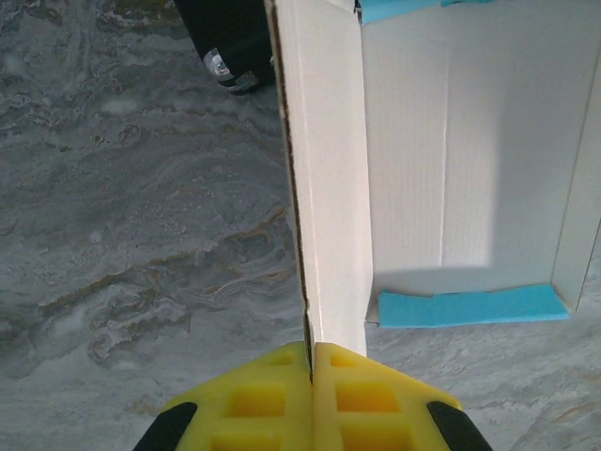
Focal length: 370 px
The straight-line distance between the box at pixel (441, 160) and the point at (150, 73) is 9.6 in.
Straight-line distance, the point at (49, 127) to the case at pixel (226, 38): 8.0 in.
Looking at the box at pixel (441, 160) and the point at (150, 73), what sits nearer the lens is the box at pixel (441, 160).
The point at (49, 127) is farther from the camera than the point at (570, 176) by 3.8 in.
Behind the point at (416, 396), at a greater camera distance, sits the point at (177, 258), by 9.7 in.
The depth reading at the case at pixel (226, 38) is 9.0 in.
